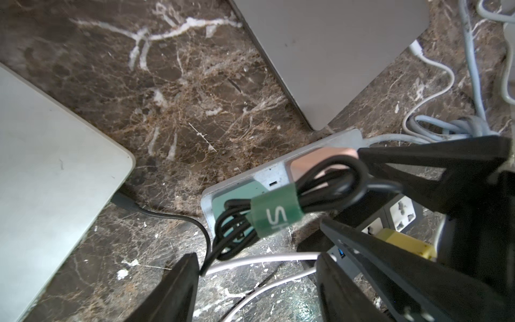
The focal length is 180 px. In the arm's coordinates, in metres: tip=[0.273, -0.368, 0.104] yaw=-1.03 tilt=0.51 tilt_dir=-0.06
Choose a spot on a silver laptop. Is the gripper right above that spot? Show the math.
Silver laptop: pixel (41, 167)
Spot straight below the gripper: (227, 209)
Offset right in the picture ≈ -0.134 m
Offset up in the picture ≈ 0.045 m
Picture right, in the arm's axes = (cos(yaw), sin(yaw)) = (cos(-1.03), sin(-1.03)) = (0.515, -0.857)
Picture up, in the arm's axes = (-sin(yaw), cos(yaw)) = (0.857, 0.515)
Move = offset right × picture right + offset up × picture up = -0.134 × (0.515, -0.857) + 0.045 × (0.857, 0.515) = (-0.030, 0.138) m
Target = tip + move = (0.273, -0.368) + (-0.030, 0.138) = (0.243, -0.230) m
Length of the move = √((-0.030)² + 0.138²) = 0.141 m
Lined up (within 0.02 m)? 0.141 ≥ 0.02, so no
